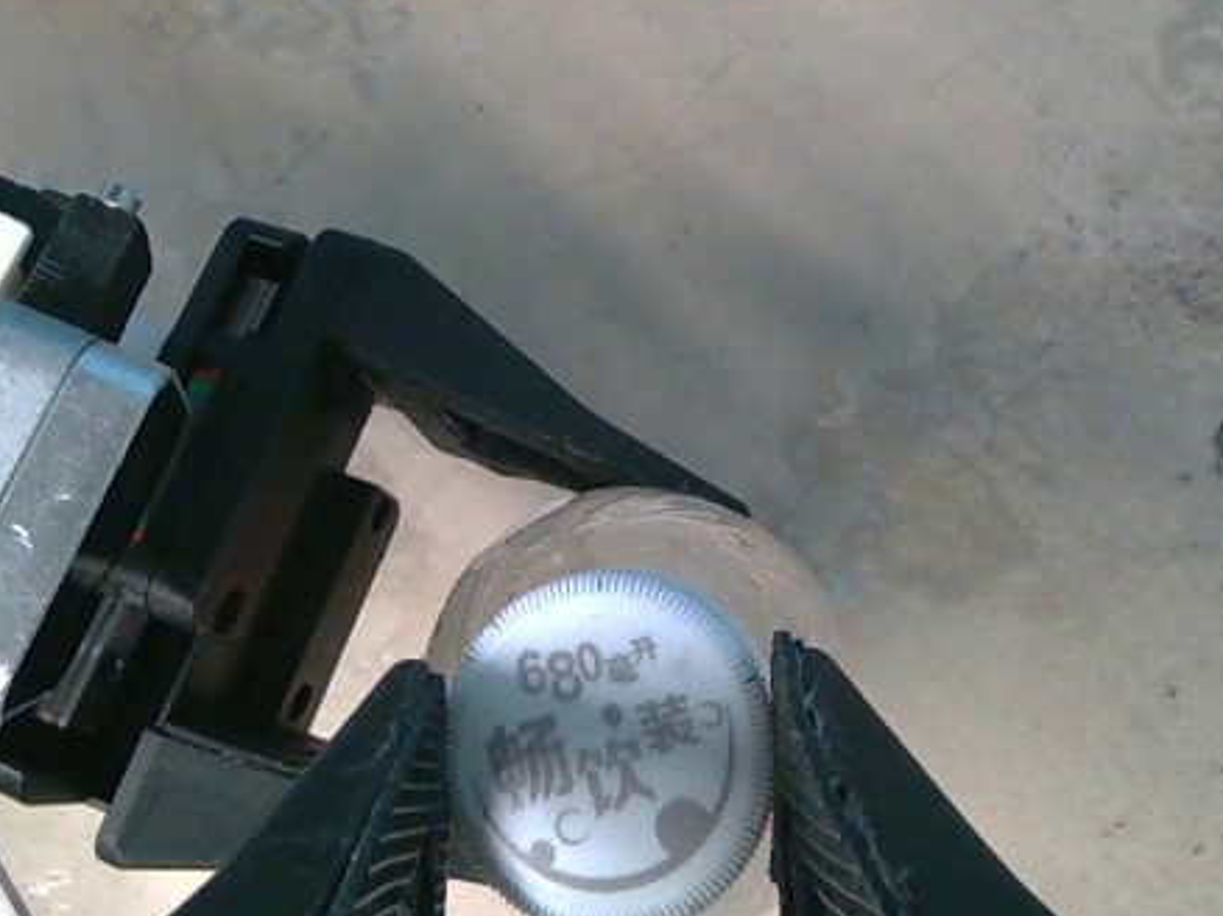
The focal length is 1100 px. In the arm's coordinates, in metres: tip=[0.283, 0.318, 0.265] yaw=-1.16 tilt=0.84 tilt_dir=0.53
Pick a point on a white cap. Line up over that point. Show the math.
White cap: pixel (607, 761)
Where the gripper would land: (612, 712)
Gap right in the picture ~ 0.000 m
Gap up in the picture ~ -0.004 m
Picture right, in the arm's axes = (cos(yaw), sin(yaw)) = (cos(-1.16), sin(-1.16)) = (0.399, -0.917)
Picture up, in the arm's axes = (-sin(yaw), cos(yaw)) = (0.917, 0.399)
Move = gap right * picture right + gap up * picture up = 0.000 * (0.399, -0.917) + (-0.004) * (0.917, 0.399) = (-0.004, -0.002) m
New position = tip + move = (0.283, 0.318) + (-0.004, -0.002) = (0.279, 0.316) m
Distance to move = sqrt((-0.004)**2 + (-0.002)**2) = 0.004 m
Already lined up (within 0.02 m)? 0.004 < 0.02, so yes
